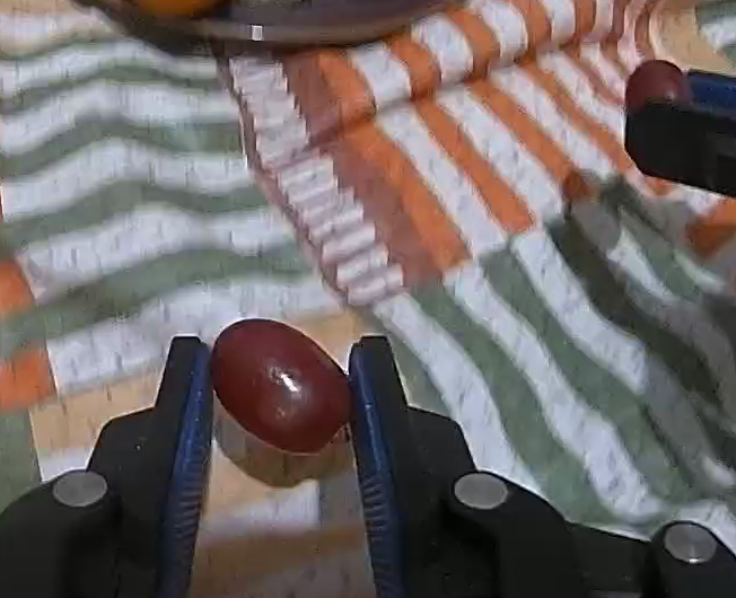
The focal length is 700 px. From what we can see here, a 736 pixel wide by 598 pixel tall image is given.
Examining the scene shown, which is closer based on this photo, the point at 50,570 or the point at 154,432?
the point at 50,570

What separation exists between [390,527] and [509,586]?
0.017 m

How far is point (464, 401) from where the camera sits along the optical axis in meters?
0.165

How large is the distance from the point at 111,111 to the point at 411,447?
0.136 meters

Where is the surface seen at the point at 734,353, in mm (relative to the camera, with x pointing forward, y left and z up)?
(182, -106, -19)

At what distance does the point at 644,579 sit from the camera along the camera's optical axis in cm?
7.3

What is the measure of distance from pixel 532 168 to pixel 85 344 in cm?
13.7

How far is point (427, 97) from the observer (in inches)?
8.45

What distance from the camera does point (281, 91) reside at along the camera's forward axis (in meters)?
0.208

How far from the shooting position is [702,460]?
165 mm

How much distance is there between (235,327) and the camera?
0.121 meters

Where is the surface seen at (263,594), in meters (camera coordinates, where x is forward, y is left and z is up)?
(0.124, 0.018, -0.057)

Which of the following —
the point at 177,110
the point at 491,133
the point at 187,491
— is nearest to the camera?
the point at 187,491

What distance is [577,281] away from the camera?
192 mm

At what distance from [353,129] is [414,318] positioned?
2.58 inches

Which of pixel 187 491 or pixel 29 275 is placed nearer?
pixel 187 491

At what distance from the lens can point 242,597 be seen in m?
0.124

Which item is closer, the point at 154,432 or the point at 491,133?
the point at 154,432

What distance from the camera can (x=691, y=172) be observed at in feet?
0.456

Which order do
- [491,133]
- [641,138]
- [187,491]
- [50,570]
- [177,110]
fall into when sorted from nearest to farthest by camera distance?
[50,570], [187,491], [641,138], [177,110], [491,133]

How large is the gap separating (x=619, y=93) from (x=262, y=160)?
138 mm

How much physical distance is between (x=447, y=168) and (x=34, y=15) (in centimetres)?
14.7

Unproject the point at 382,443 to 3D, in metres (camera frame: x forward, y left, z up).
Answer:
(0.094, -0.002, -0.020)
